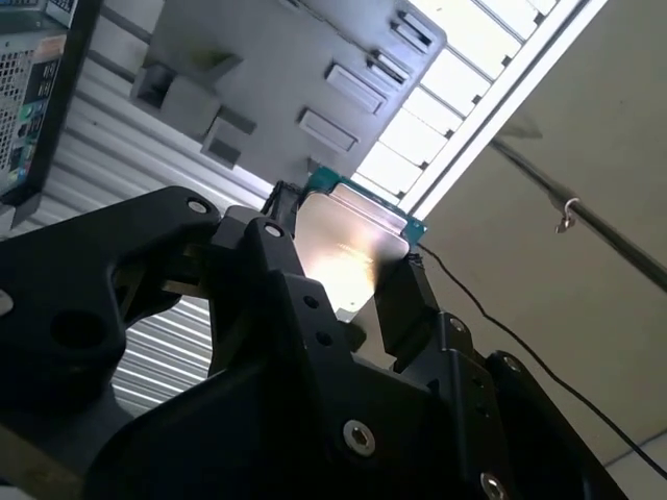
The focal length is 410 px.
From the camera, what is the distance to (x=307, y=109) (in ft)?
1.270

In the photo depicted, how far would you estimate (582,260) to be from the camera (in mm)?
1497

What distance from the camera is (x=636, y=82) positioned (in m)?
1.191

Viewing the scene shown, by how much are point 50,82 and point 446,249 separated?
4.214 feet

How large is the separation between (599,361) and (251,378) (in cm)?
215.4

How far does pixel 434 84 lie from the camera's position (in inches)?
15.24

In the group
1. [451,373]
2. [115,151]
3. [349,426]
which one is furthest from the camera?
[115,151]

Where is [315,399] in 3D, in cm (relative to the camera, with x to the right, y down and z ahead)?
(-0.3, 2.3, 6.4)

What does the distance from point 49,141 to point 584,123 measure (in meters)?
1.376

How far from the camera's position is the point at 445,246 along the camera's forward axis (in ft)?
4.740

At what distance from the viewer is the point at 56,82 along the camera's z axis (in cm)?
35.7

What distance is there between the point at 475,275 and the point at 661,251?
2.274ft

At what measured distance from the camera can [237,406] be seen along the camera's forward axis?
0.067 meters

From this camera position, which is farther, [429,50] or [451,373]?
[429,50]

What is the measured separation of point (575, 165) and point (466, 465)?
149.3 centimetres

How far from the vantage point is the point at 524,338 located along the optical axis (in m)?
1.706

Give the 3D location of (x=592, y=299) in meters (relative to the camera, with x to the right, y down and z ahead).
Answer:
(1.015, 0.196, 1.595)

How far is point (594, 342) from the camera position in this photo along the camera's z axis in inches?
68.02

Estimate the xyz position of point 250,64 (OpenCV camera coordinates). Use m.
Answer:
(-0.073, -0.166, 0.366)

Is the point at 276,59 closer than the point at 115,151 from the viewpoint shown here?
Yes

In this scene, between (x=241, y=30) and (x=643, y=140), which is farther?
(x=643, y=140)

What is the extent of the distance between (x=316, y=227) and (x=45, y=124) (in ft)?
1.200

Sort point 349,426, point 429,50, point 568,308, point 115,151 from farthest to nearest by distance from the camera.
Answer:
point 568,308
point 115,151
point 429,50
point 349,426
